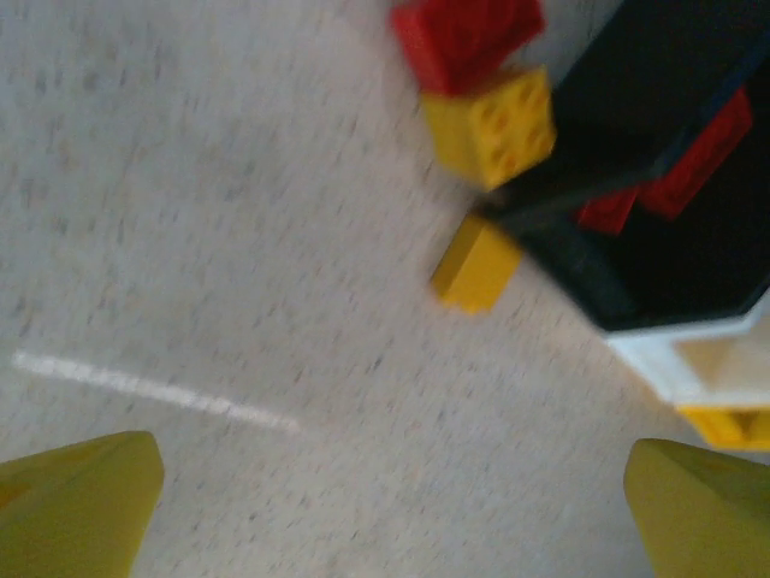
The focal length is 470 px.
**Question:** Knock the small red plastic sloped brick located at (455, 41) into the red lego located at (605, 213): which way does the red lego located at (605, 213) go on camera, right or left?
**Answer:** right

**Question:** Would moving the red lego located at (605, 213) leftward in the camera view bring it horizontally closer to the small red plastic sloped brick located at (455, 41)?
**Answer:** yes

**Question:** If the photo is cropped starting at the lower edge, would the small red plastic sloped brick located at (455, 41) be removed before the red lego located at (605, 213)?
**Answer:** no

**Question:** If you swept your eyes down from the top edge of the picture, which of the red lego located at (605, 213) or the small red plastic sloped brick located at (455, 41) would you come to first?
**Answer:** the small red plastic sloped brick

